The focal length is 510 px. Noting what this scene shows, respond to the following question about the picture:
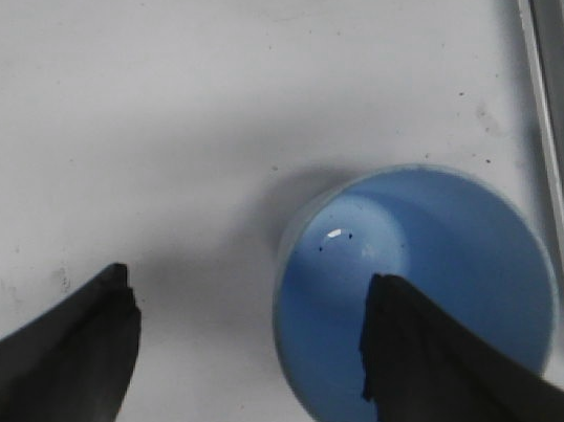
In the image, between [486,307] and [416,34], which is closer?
[486,307]

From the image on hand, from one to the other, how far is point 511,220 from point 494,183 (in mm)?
81

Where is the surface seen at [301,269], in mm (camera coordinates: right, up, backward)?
(8, -24, -215)

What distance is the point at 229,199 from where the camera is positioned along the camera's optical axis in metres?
0.212

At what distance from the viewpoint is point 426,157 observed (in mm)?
220

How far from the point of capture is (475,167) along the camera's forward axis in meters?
0.223

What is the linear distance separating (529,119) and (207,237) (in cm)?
14.5

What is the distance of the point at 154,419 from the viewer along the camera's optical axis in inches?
8.38

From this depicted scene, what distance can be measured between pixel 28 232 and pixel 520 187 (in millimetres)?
205

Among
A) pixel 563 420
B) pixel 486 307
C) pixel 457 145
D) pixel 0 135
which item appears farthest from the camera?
pixel 457 145

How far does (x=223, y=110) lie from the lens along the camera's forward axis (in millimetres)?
210

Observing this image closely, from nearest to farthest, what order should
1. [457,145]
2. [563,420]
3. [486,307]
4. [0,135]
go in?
[563,420], [486,307], [0,135], [457,145]

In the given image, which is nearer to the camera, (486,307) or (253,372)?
(486,307)

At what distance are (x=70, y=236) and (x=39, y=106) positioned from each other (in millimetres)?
54

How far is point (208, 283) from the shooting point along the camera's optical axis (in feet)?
0.697

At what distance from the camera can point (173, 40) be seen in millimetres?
207

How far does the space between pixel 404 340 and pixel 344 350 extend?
98 mm

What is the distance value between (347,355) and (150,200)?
3.85 inches

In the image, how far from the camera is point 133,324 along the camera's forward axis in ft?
0.376

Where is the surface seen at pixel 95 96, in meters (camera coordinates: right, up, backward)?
(-0.075, 0.046, -0.204)

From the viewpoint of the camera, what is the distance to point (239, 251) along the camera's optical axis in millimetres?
213

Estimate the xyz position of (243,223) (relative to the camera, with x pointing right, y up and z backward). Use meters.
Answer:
(-0.016, -0.005, -0.213)

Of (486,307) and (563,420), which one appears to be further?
(486,307)
